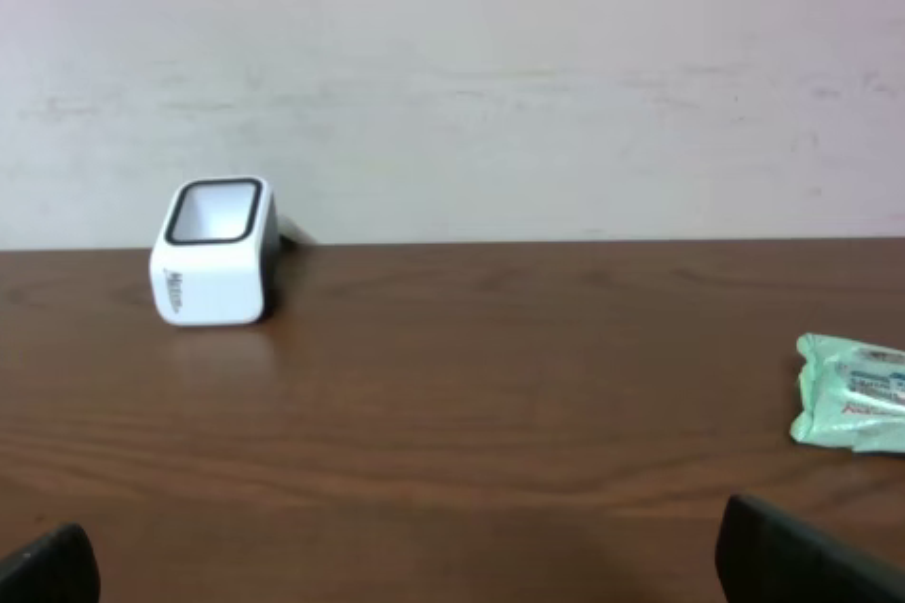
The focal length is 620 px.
**Question:** fingertips to the small white box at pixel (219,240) under 100 centimetres?
**Answer:** Yes

**Question:** Which way is the teal pack, left or right of the gripper jaws?
**Answer:** right

